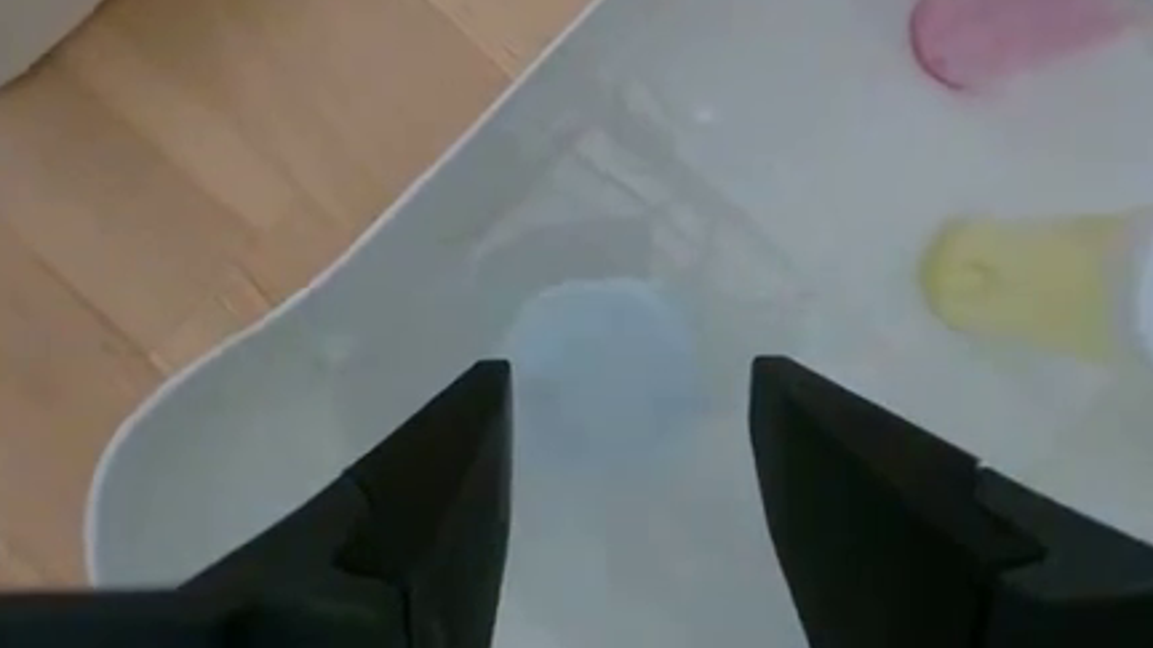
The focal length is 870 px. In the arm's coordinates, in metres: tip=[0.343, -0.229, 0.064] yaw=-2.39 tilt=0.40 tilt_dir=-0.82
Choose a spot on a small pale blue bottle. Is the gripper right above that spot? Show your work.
Small pale blue bottle: at (604, 369)
Spot straight below the gripper: (617, 363)
Offset right in the image ~ -0.003 m
Offset up in the image ~ -0.002 m
Image right, in the arm's axes = (cos(yaw), sin(yaw)) = (cos(-2.39), sin(-2.39)) = (-0.731, -0.683)
Image up, in the arm's axes = (-sin(yaw), cos(yaw)) = (0.683, -0.731)
Move = offset right * image right + offset up * image up = -0.003 * (-0.731, -0.683) + (-0.002) * (0.683, -0.731) = (0.001, 0.004) m
Target = tip + move = (0.343, -0.229) + (0.001, 0.004) = (0.344, -0.225) m
Length of the move = sqrt(0.001**2 + 0.004**2) = 0.004 m
Lined up (within 0.02 m)? 0.004 < 0.02, so yes
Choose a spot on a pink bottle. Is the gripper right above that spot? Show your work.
Pink bottle: at (1034, 4)
Spot straight below the gripper: (617, 363)
Offset right in the image ~ 0.063 m
Offset up in the image ~ 0.060 m
Image right, in the arm's axes = (cos(yaw), sin(yaw)) = (cos(-2.39), sin(-2.39)) = (-0.731, -0.683)
Image up, in the arm's axes = (-sin(yaw), cos(yaw)) = (0.683, -0.731)
Move = offset right * image right + offset up * image up = 0.063 * (-0.731, -0.683) + 0.060 * (0.683, -0.731) = (-0.005, -0.087) m
Target = tip + move = (0.343, -0.229) + (-0.005, -0.087) = (0.338, -0.316) m
Length of the move = sqrt((-0.005)**2 + (-0.087)**2) = 0.087 m
Lined up (within 0.02 m)? 0.087 >= 0.02, so no
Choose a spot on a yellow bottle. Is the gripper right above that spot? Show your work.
Yellow bottle: at (1044, 284)
Spot straight below the gripper: (617, 363)
Offset right in the image ~ 0.067 m
Offset up in the image ~ 0.016 m
Image right, in the arm's axes = (cos(yaw), sin(yaw)) = (cos(-2.39), sin(-2.39)) = (-0.731, -0.683)
Image up, in the arm's axes = (-sin(yaw), cos(yaw)) = (0.683, -0.731)
Move = offset right * image right + offset up * image up = 0.067 * (-0.731, -0.683) + 0.016 * (0.683, -0.731) = (-0.038, -0.057) m
Target = tip + move = (0.343, -0.229) + (-0.038, -0.057) = (0.305, -0.286) m
Length of the move = sqrt((-0.038)**2 + (-0.057)**2) = 0.069 m
Lined up (within 0.02 m)? 0.069 >= 0.02, so no
